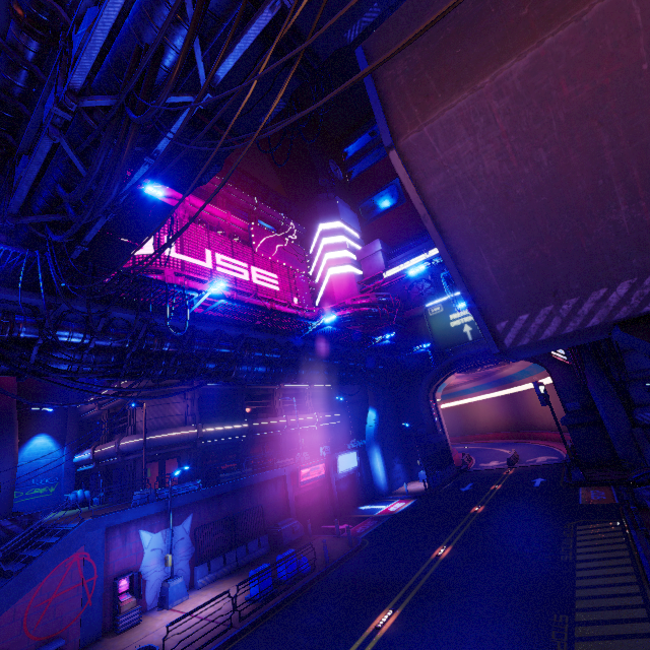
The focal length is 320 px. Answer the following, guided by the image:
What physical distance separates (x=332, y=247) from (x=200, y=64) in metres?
41.4

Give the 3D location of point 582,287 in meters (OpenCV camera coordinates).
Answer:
(4.78, -0.69, 6.04)

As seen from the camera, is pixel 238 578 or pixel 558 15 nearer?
pixel 558 15

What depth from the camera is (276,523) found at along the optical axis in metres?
21.8

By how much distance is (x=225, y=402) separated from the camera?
30078mm

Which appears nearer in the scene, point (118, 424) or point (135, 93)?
point (135, 93)

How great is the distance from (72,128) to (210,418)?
79.6ft

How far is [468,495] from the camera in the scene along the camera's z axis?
1037 inches

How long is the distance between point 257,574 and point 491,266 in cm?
1561

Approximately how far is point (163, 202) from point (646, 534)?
25.0 metres

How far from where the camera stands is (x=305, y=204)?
205 ft

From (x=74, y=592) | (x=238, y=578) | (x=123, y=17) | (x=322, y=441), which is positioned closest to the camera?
(x=123, y=17)

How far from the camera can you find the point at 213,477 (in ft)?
87.6

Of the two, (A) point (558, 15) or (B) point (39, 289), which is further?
(B) point (39, 289)

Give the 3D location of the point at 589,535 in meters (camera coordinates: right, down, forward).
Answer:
(12.34, 9.83, 15.16)

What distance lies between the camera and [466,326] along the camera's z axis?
34625mm

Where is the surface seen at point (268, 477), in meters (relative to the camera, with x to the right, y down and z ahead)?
(-4.03, 10.93, 23.25)

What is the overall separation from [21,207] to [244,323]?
9.51m

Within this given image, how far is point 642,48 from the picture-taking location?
423cm

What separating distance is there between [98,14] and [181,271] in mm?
21837

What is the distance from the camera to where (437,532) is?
1930 cm

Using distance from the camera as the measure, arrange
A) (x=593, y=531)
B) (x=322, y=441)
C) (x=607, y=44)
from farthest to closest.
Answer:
(x=322, y=441) → (x=593, y=531) → (x=607, y=44)

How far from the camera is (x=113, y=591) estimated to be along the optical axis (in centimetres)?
1445
